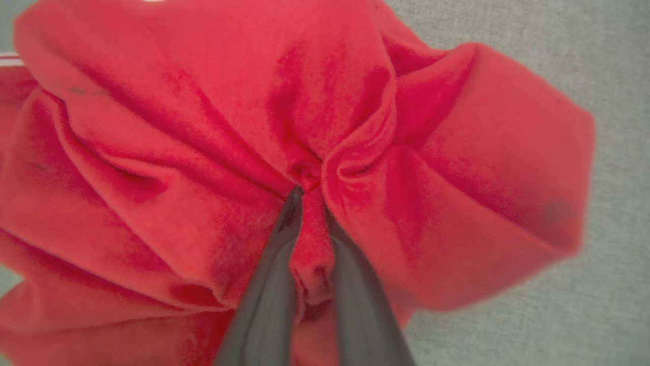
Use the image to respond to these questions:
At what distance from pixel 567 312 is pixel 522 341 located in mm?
24

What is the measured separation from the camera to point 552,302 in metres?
0.105

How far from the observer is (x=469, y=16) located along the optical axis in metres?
0.112

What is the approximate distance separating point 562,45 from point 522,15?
0.92 inches

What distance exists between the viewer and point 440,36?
11.3 cm

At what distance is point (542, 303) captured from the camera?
106 millimetres

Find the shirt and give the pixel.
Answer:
[457,153]

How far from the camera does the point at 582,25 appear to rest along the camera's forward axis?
10.8cm

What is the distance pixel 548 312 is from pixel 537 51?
0.119m

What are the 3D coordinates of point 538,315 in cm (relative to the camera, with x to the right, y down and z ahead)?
(9.8, 6.3, 10.6)

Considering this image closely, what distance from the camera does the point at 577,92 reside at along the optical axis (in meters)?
0.107

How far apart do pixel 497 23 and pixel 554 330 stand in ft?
0.471

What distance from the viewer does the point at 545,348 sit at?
106 mm

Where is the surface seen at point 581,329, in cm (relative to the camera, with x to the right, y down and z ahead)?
(11.9, 7.1, 10.4)

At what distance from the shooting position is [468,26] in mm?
112
